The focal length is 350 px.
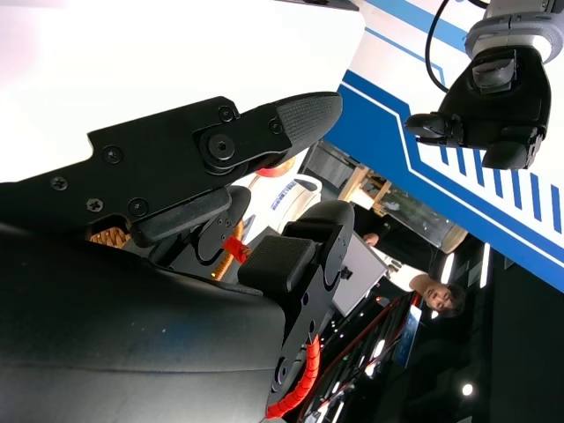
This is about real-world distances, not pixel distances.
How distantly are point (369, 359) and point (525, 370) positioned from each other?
215.1 cm

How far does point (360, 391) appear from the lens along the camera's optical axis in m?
4.678

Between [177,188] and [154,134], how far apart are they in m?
0.013

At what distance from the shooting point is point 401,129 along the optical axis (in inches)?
47.12

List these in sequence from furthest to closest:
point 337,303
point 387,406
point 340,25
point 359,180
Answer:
point 387,406
point 337,303
point 359,180
point 340,25

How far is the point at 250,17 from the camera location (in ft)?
1.060

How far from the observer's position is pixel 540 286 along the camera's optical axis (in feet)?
11.242

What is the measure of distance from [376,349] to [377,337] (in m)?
0.165

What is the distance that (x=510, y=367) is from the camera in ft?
10.071

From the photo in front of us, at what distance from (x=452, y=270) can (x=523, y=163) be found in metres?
5.303

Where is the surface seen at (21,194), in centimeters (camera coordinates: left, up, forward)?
(4.7, 0.3, 6.1)

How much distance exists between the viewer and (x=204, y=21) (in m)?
0.276

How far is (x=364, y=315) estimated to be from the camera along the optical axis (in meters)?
5.043

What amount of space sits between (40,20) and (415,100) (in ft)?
3.683

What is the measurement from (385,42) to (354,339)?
4.580m

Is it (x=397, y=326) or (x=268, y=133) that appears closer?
(x=268, y=133)

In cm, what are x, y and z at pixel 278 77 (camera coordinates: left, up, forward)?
(0.8, 17.6, 44.9)

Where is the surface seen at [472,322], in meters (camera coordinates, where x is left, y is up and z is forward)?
(-2.127, -1.236, 3.890)

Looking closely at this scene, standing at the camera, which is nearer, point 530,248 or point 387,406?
point 530,248

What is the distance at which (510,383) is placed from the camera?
9.706 ft

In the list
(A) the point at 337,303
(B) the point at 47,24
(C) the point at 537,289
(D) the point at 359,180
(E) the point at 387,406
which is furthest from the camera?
(E) the point at 387,406

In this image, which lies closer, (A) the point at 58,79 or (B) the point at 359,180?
(A) the point at 58,79

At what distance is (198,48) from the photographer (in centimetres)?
28.8
